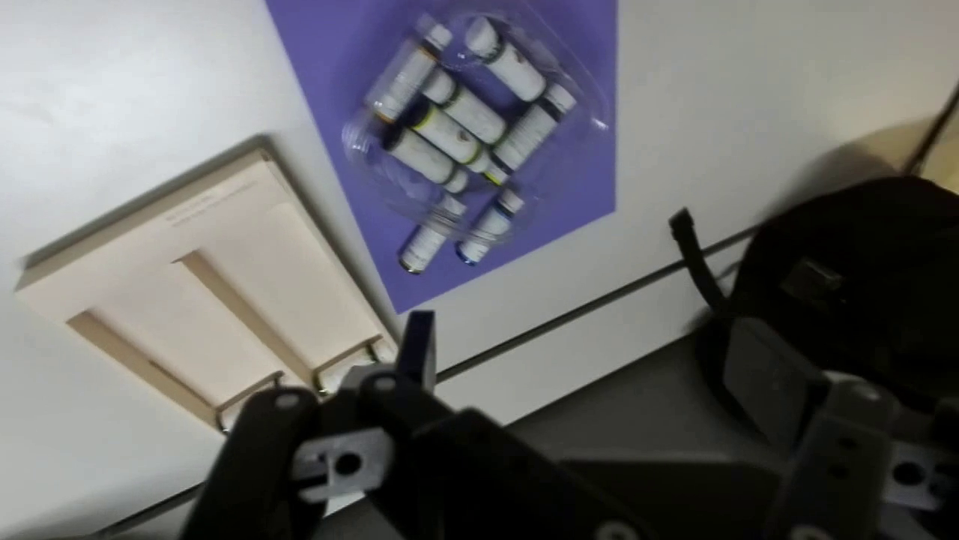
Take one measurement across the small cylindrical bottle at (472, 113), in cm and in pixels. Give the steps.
Real size ~ 7.5 cm
Edge pixels: (428, 79), (501, 136)
Size in pixels = sqrt((501 - 428)**2 + (136 - 79)**2) = 93 px
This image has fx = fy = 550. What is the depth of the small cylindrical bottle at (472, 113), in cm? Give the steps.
Distance = focal length * real size / size in pixels = 550 * 7.5 / 93 = 44.4 cm
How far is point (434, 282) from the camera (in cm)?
54.4
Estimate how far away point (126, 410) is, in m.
0.476
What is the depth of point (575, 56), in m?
0.461
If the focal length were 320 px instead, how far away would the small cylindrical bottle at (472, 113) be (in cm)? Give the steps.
Distance = focal length * real size / size in pixels = 320 * 7.5 / 93 = 25.8 cm
